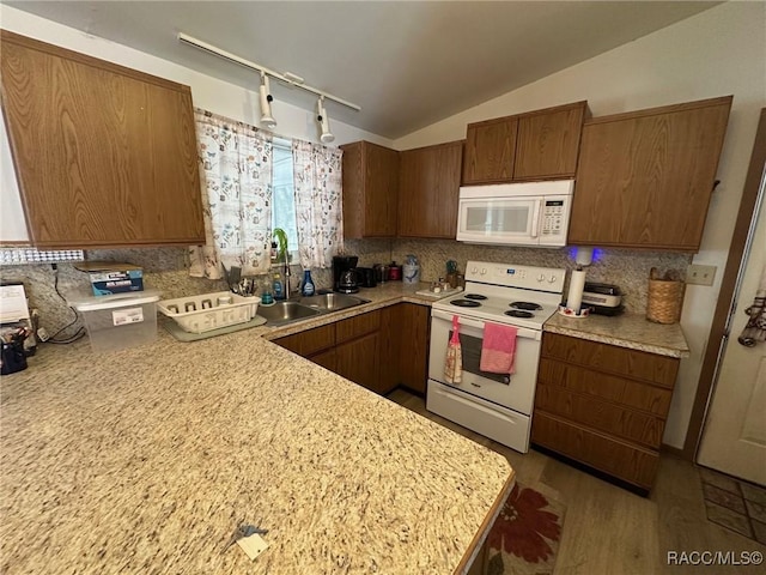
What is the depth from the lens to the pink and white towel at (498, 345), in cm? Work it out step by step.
Opposite edges: (498, 323), (498, 374)
Actual size across the line of sight ~ 31.5 cm
Size in the image = 374 - 323 = 51 px
Focal length ~ 300 px
Distance = focal length * actual size / size in the image = 300 * 31.5 / 51 = 185.3 cm
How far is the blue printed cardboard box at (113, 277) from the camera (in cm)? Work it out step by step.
Opposite edges: (79, 271), (141, 267)
Actual size across the line of sight ~ 27.6 cm
Size in the image = sqrt((141 - 79)**2 + (271 - 267)**2) = 62 px
Distance = focal length * actual size / size in the image = 300 * 27.6 / 62 = 133.5 cm
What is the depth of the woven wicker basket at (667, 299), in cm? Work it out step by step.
Opposite edges: (665, 279), (665, 324)
Actual size across the line of sight ~ 26.2 cm
Size in the image = 324 - 279 = 45 px
Distance = focal length * actual size / size in the image = 300 * 26.2 / 45 = 174.7 cm
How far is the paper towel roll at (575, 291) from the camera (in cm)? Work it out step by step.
Opposite edges: (579, 269), (572, 312)
Actual size across the line of sight ~ 26.9 cm
Size in the image = sqrt((579 - 572)**2 + (312 - 269)**2) = 44 px
Distance = focal length * actual size / size in the image = 300 * 26.9 / 44 = 183.4 cm
